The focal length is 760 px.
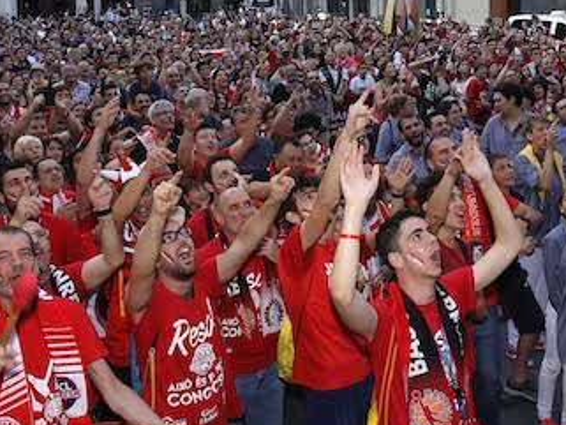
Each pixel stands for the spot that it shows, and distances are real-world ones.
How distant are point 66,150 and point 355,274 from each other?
4937 millimetres

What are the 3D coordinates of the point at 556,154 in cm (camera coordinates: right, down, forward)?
(220, -48, 600)

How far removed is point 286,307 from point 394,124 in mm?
4090

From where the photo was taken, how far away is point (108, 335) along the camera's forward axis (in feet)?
13.3

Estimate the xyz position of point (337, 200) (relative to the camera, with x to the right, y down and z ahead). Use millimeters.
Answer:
(237, -63, 3255)

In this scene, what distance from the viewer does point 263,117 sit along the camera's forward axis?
9569mm

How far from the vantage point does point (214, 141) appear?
5.79 metres

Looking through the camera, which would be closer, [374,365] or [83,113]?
[374,365]

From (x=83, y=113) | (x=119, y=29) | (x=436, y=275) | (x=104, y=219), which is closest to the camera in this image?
(x=436, y=275)

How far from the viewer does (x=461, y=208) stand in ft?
13.6

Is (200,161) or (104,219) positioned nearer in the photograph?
(104,219)

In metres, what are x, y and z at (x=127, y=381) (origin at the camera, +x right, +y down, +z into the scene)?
(-0.89, 0.95, 4.66)

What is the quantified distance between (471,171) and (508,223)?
1.03 feet

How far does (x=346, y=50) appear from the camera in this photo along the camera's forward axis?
1513 centimetres

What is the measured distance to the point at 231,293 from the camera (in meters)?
3.93

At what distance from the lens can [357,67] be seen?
1213cm

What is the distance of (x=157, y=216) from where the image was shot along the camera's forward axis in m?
3.24

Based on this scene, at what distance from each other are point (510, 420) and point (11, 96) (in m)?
6.95

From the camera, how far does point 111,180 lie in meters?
4.91

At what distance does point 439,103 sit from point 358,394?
17.4ft

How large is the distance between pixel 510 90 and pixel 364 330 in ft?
15.9

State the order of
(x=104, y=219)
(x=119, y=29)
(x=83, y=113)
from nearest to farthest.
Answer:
(x=104, y=219) < (x=83, y=113) < (x=119, y=29)

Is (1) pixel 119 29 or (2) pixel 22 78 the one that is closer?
(2) pixel 22 78
